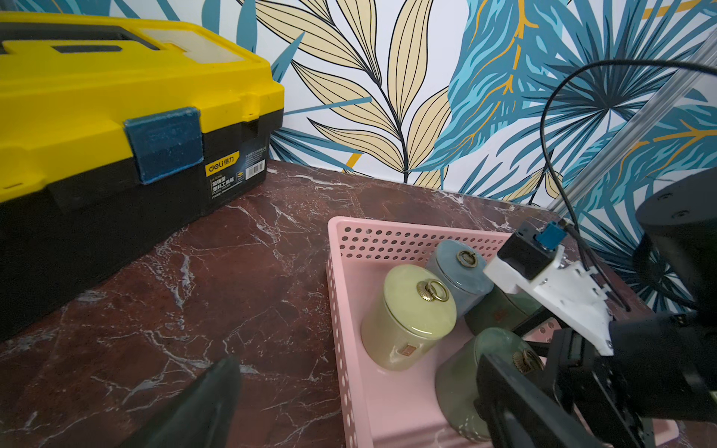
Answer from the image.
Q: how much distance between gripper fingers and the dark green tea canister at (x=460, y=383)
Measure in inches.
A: 8.4 inches
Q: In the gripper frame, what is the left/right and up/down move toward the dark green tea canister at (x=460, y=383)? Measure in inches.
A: right: 4.1 inches and down: 6.4 inches
